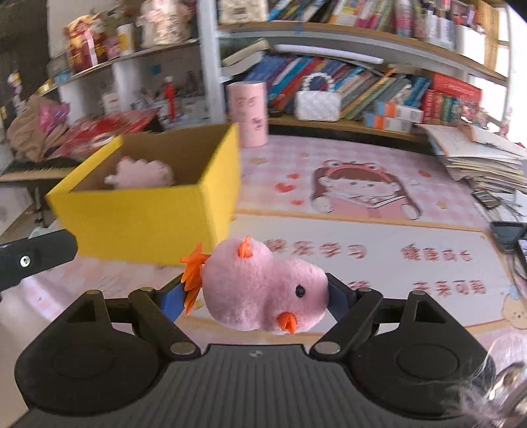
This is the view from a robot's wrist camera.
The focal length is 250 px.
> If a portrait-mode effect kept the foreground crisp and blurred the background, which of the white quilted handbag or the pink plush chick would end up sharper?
The pink plush chick
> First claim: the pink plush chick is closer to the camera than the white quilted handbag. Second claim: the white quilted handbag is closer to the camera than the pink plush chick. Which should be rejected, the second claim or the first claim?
The second claim
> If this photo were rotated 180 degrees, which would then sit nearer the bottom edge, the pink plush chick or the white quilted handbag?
The white quilted handbag
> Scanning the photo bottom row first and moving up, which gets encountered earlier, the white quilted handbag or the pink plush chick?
The pink plush chick
